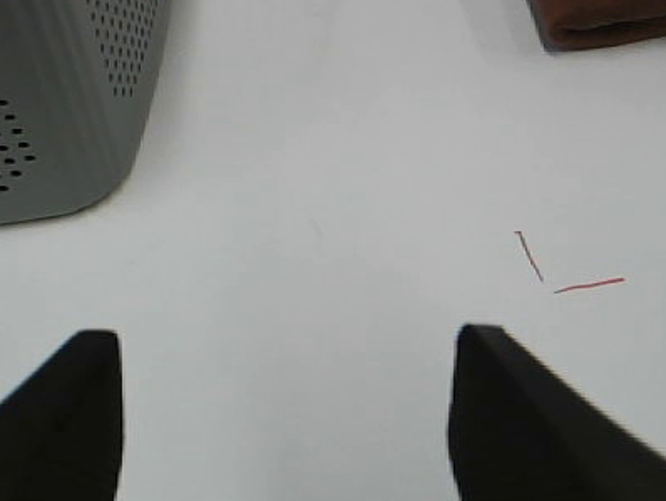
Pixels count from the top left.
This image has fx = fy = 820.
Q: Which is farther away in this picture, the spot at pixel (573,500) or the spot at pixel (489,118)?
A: The spot at pixel (489,118).
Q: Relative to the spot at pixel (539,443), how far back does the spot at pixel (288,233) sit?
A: 36.3 centimetres.
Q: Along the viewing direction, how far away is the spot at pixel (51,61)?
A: 37.0 centimetres.
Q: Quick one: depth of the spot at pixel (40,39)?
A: 35.7 centimetres.
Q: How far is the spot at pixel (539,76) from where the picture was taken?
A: 51.8 centimetres.
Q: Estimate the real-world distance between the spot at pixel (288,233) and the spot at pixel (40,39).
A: 16.7 centimetres.
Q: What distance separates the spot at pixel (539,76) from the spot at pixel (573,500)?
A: 46.8 centimetres.
